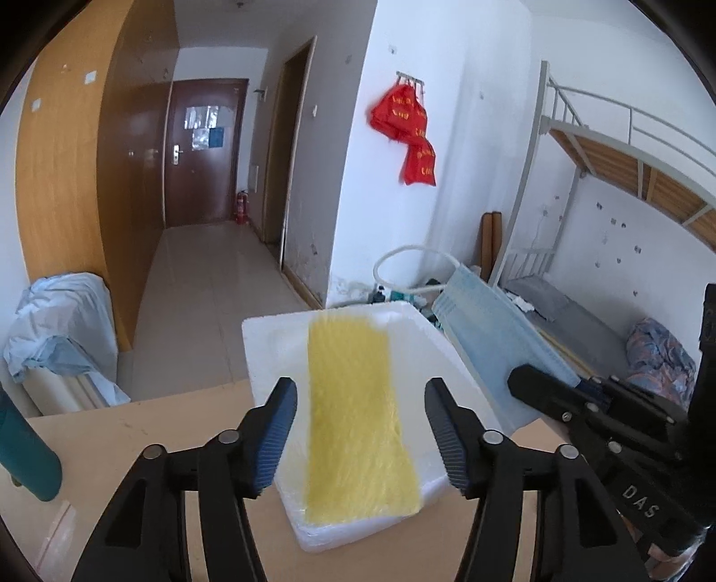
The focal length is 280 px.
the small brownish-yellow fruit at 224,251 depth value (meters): Not in view
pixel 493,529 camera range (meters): 0.04
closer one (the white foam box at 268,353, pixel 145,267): white foam box at 268,353
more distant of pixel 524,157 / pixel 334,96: pixel 524,157
